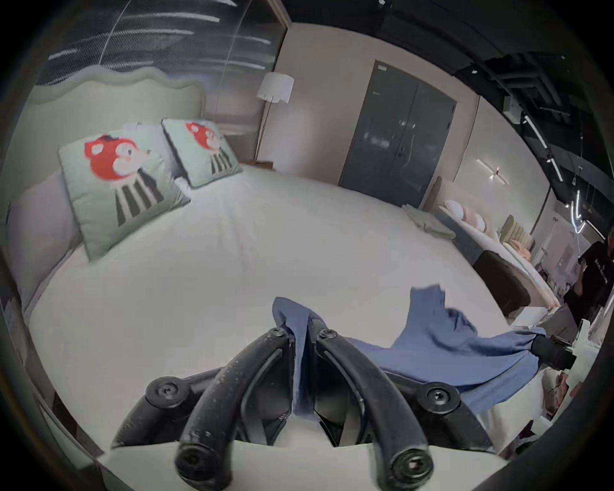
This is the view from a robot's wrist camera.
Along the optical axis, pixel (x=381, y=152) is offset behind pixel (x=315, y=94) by 0.35 m.
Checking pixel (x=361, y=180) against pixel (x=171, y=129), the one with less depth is pixel (x=171, y=129).
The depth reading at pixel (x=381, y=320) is 0.36 m.
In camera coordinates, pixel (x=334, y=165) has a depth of 2.55 m.
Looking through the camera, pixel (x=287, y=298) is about 0.35 m away.
